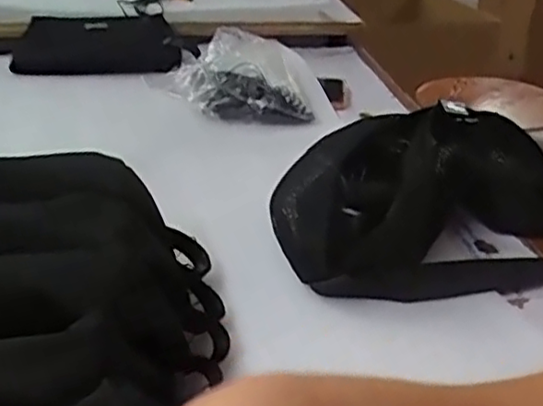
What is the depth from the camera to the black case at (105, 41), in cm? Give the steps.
Opposite edges: (11, 53), (198, 49)
True size across the view ≈ 20.8 cm
Size in the image = sqrt((198 - 11)^2 + (53 - 49)^2) = 187 px
Focal length ≈ 690 px
Depth = focal length * true size / size in the image = 690 * 20.8 / 187 = 76.7 cm
